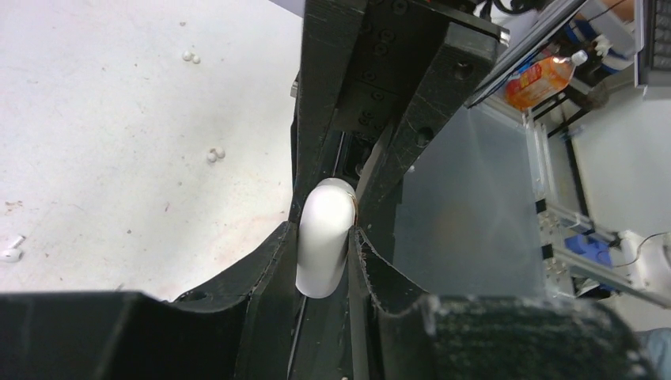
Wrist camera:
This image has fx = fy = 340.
<question>Could you estimate how far pixel <43, 253> is from the camera?
A) 0.713 meters
B) 0.398 meters</question>
<answer>B</answer>
<question>how about pixel <433, 191>, is it farther than 1 meter from the camera
A) Yes
B) No</question>
<answer>B</answer>
<question>What's the distance from my viewpoint to pixel <324, 122>?
A) 0.154 meters
B) 0.227 meters</question>
<answer>A</answer>
<question>At what distance from the camera does pixel <181, 237> appear?
A) 0.673 meters
B) 0.468 meters</question>
<answer>B</answer>
<question>Depth estimate for pixel <148, 110>, please.
A) 1.484 meters
B) 0.524 meters
C) 0.882 meters</question>
<answer>B</answer>
<question>Compute the depth of pixel <75, 281> in camera coordinates.
A) 0.399 meters
B) 0.106 meters
C) 0.055 meters
D) 0.206 meters</question>
<answer>A</answer>
<question>Please estimate how far pixel <75, 281> lies from pixel <148, 110>.
A) 0.264 meters
B) 0.568 meters</question>
<answer>A</answer>
